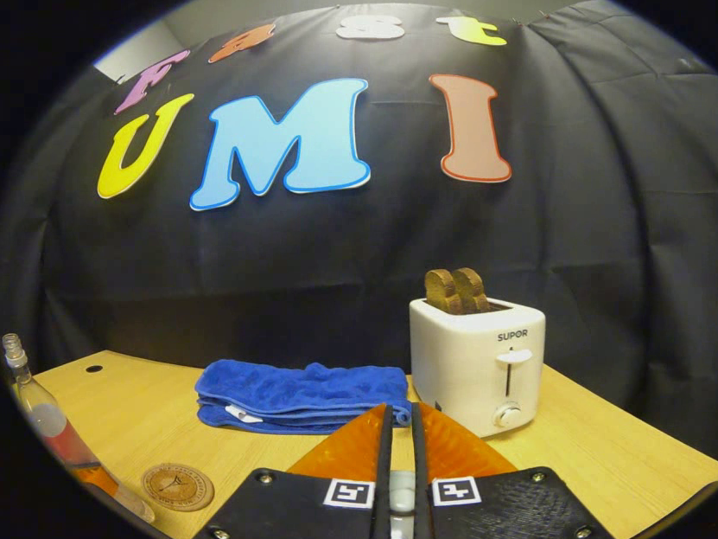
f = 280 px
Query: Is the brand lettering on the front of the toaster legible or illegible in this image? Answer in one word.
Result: Legible
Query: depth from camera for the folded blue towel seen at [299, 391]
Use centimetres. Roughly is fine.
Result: 34cm
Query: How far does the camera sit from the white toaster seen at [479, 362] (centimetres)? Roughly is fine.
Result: 22cm
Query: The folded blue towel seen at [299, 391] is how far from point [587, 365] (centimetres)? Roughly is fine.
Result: 54cm
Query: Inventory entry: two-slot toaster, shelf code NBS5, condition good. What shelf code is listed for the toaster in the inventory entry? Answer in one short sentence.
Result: The shelf code is NBS5.
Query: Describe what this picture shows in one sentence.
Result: A gripper faces a wooden table holding a toaster with bread in it, a folded blue towel, a bottle and a round coaster-like disc, with colourful letters on a black backdrop behind.
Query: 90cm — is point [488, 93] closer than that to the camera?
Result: Yes
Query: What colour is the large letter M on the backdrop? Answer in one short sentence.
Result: The letter M is light blue.
